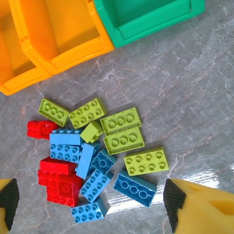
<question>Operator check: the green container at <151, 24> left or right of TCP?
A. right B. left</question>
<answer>A.</answer>
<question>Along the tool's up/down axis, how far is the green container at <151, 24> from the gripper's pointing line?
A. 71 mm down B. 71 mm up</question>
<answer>B.</answer>
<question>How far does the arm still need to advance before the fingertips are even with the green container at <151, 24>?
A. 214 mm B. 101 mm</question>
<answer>A.</answer>
